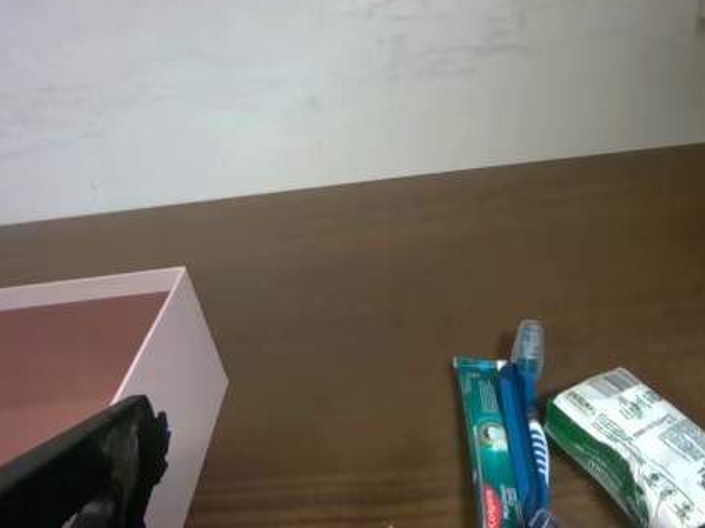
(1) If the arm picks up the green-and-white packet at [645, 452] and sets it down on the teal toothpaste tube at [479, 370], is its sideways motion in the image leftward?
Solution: yes
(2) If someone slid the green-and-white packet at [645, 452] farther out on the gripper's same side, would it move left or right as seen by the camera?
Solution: right
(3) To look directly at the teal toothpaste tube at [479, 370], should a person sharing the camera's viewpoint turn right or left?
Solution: right
